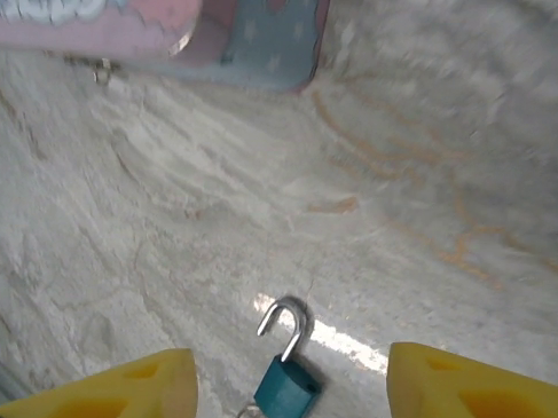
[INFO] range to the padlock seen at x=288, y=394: 7 in
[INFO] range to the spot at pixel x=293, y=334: 8 in
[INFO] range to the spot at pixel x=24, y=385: 13 in
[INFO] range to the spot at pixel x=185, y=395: 3 in
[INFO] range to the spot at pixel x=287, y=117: 8 in
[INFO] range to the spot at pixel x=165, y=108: 10 in
